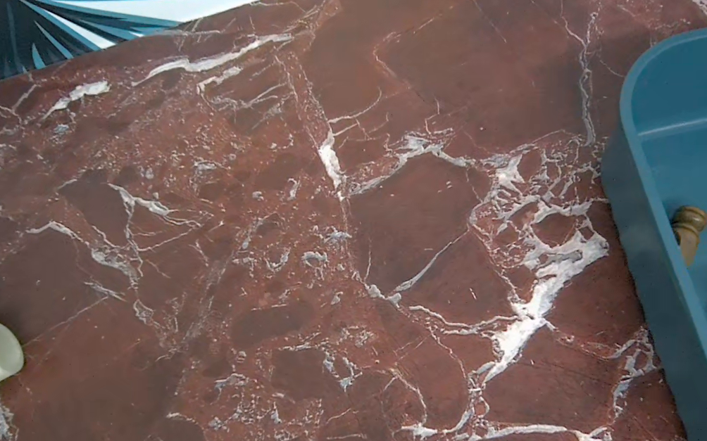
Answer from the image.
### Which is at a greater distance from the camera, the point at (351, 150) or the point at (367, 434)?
the point at (351, 150)

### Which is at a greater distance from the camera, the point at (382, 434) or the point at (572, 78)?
the point at (572, 78)

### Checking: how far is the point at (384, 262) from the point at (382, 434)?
99 mm

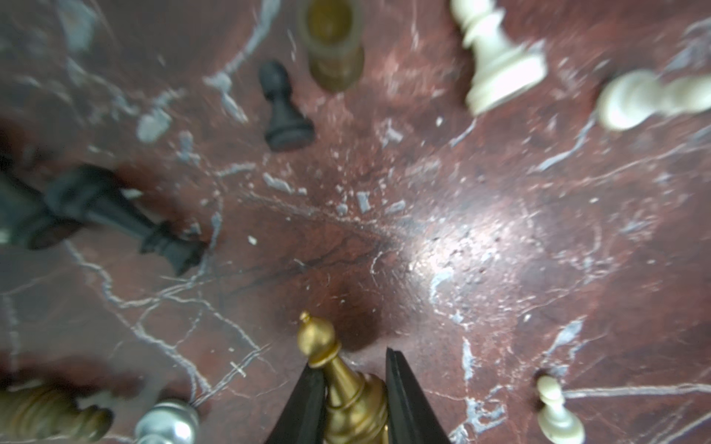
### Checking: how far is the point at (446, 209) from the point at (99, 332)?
150 mm

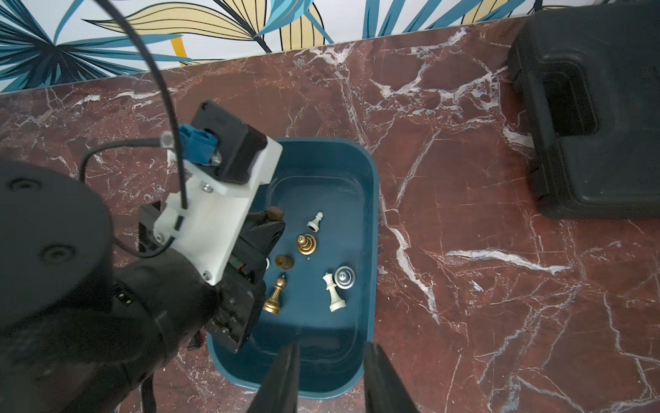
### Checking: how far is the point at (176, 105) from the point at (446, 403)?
542 mm

